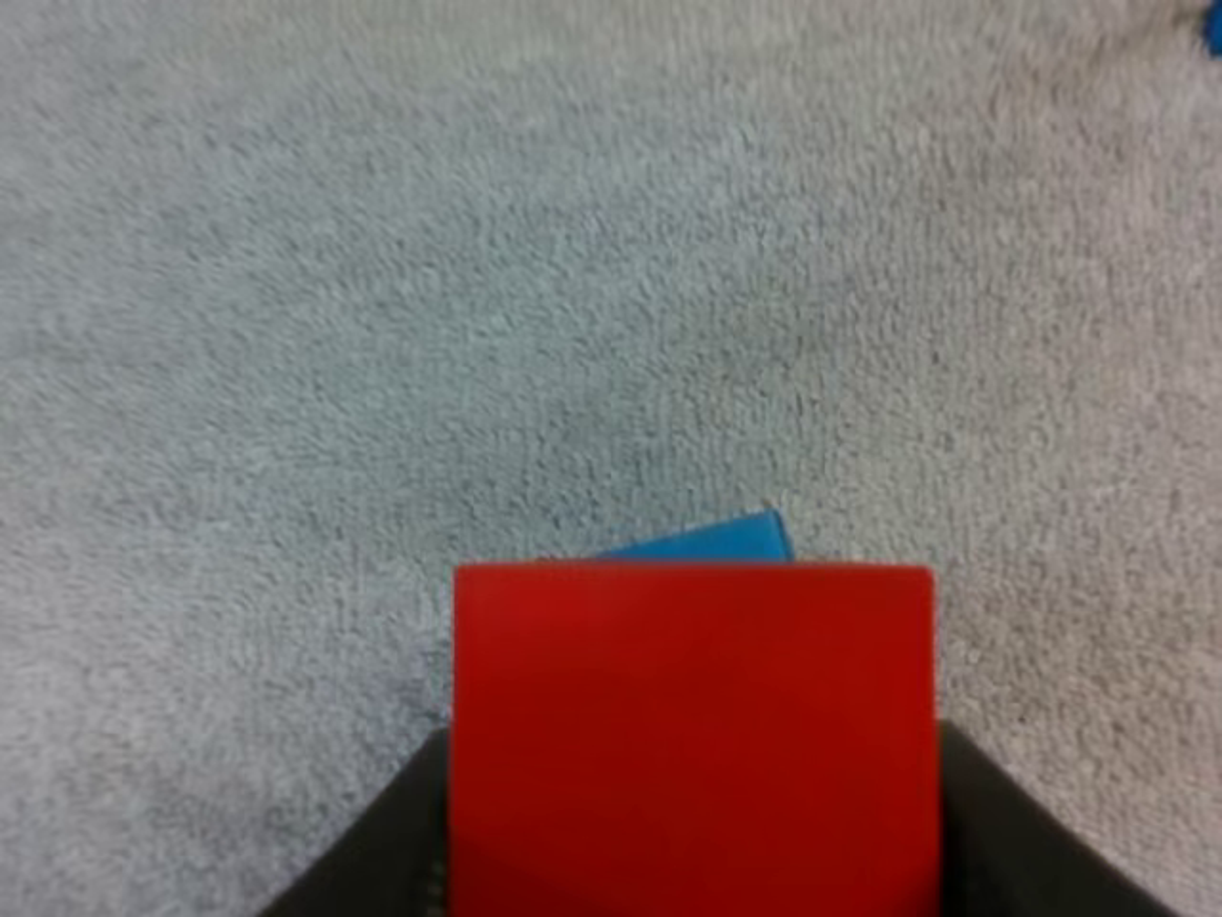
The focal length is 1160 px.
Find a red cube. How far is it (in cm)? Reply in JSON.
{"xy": [692, 734], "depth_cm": 9.1}
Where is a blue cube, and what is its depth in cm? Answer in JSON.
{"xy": [716, 545], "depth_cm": 16.9}
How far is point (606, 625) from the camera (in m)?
0.092
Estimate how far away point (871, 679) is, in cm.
9.1
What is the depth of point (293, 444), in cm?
20.6
